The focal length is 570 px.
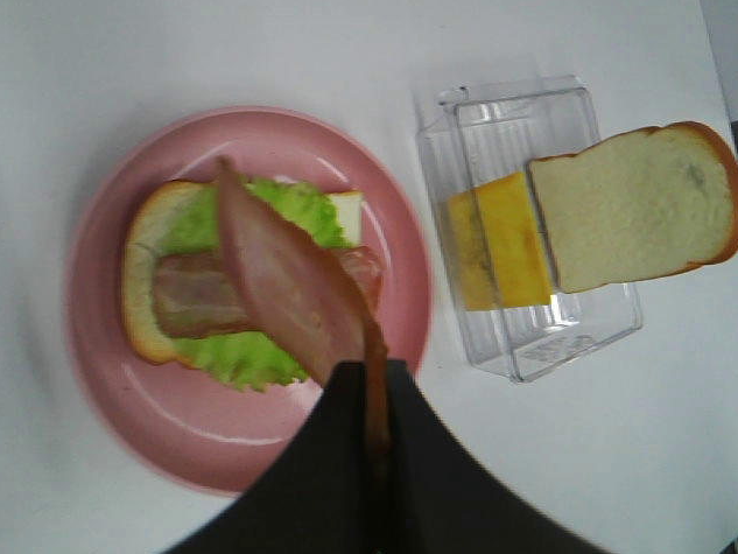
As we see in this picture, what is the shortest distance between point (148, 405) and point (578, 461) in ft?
1.080

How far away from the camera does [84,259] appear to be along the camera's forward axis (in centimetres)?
27.4

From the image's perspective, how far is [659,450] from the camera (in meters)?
0.510

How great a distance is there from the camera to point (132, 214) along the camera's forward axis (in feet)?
0.960

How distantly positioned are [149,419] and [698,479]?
48.6 cm

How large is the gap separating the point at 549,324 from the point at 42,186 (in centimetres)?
35.7

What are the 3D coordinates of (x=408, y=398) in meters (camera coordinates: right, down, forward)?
(0.007, 0.021, 0.100)

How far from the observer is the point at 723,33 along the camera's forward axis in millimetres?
591

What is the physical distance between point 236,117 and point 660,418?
0.437 m

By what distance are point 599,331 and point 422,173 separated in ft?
0.584

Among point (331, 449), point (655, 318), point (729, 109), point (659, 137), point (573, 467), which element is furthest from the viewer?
point (729, 109)

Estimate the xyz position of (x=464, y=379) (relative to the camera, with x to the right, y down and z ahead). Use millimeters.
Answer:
(67, 72, 409)

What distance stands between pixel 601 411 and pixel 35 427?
401 mm

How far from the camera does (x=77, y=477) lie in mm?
287

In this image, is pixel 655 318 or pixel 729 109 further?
pixel 729 109

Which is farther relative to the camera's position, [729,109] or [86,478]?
[729,109]

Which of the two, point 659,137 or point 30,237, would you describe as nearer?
point 30,237

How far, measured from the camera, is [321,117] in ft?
1.202

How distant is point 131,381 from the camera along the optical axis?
293 millimetres

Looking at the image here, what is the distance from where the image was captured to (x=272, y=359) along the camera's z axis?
31.0 cm

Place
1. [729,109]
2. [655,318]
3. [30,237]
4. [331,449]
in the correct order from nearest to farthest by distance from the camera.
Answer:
1. [331,449]
2. [30,237]
3. [655,318]
4. [729,109]

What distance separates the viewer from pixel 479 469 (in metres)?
0.080

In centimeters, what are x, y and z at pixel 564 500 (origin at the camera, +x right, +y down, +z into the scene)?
(14.8, 16.9, 44.8)
